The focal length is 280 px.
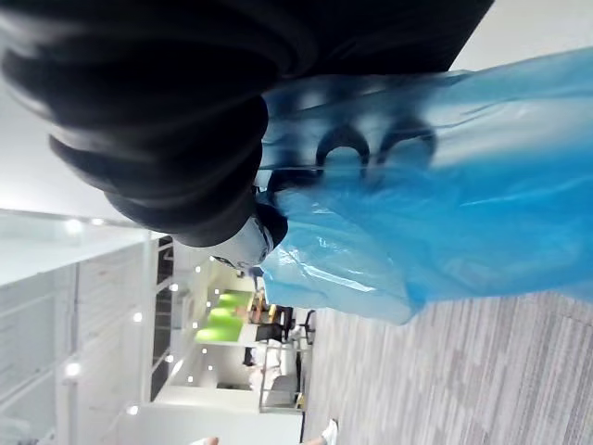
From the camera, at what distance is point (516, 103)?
0.442 ft

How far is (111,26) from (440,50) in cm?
10.5

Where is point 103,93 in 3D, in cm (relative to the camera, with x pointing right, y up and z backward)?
(-5.1, 3.9, -7.7)

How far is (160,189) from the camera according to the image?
0.117m

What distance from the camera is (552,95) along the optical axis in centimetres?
14.2

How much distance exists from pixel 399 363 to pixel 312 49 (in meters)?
1.495

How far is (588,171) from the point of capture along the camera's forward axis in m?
0.153

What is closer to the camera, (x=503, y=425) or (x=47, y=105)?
(x=47, y=105)

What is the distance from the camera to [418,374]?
3.839 feet

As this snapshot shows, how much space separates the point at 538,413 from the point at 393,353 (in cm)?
75.6

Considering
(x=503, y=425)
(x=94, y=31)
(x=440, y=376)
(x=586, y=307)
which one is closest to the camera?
(x=94, y=31)

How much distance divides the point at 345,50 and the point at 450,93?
2.17 inches

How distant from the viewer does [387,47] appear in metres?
0.094

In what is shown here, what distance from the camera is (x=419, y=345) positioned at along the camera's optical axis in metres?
1.187

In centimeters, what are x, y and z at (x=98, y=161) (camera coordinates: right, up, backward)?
(-7.4, 2.8, -10.9)

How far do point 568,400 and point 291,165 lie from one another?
84.9 cm

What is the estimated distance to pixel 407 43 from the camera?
0.306 ft

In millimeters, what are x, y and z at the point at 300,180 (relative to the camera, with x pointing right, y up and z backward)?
(7, 32, -169)

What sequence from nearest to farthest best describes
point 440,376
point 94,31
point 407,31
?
point 94,31 → point 407,31 → point 440,376

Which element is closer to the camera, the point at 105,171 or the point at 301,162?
the point at 105,171

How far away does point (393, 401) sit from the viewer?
4.376 feet

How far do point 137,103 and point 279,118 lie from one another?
0.258 ft
